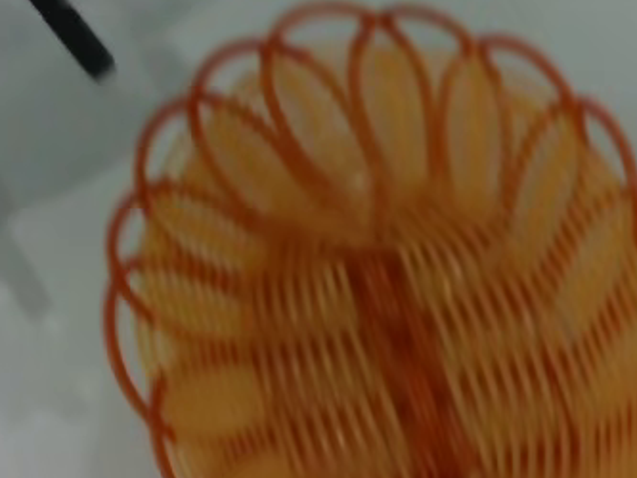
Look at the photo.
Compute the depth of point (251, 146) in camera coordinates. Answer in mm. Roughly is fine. Approximately 331 mm.
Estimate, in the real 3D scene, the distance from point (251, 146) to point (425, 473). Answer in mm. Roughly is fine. Approximately 107 mm.
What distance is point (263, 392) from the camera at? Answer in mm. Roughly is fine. Approximately 303 mm.
